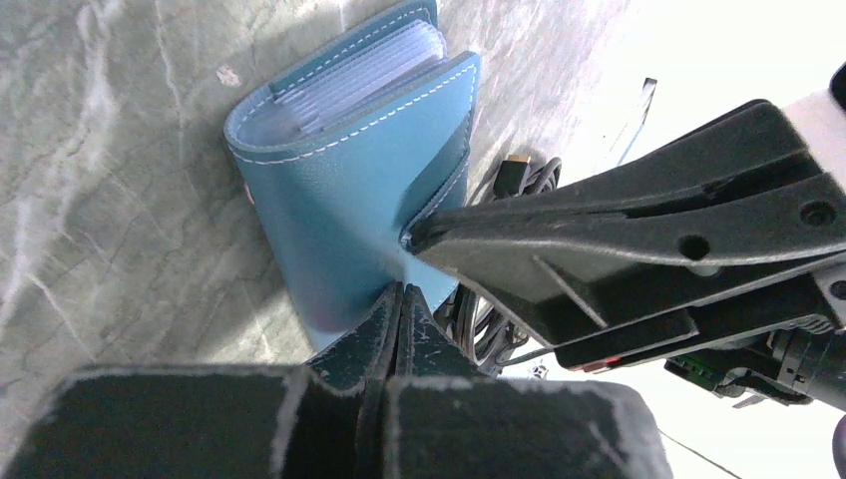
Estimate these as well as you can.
(1) Give me the fingertip distance to the card holder at x=347, y=179.
Solution: It measures 58mm.
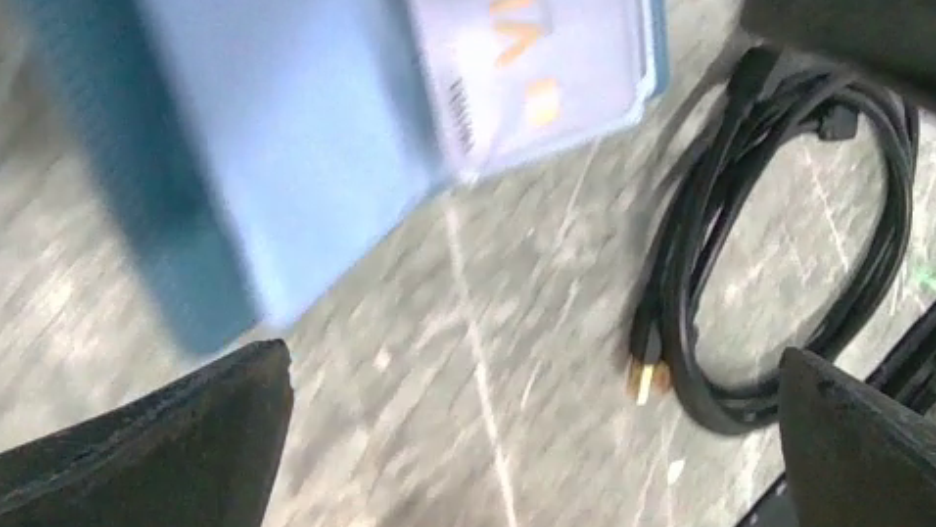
(2) Give me the fingertip distance to the blue card holder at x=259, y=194.
Solution: It measures 62mm.
